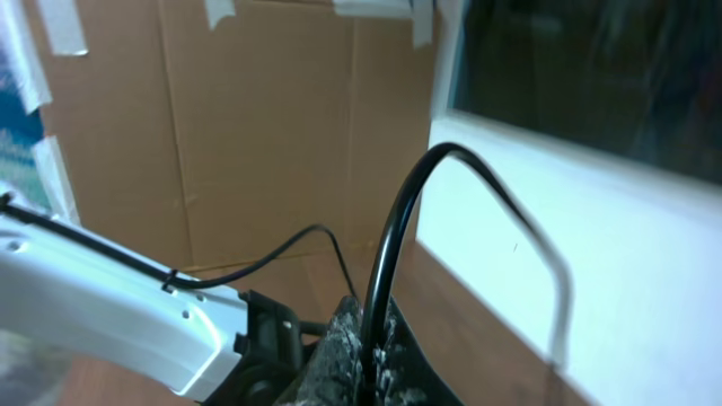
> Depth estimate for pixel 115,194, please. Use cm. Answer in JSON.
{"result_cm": 74.9}
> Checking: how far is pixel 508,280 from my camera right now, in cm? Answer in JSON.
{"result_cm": 76.0}
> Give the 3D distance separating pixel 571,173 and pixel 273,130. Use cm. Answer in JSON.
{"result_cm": 58.7}
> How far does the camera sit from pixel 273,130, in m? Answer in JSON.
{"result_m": 0.805}
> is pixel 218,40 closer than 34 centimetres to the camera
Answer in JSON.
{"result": false}
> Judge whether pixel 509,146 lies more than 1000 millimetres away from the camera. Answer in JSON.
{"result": false}
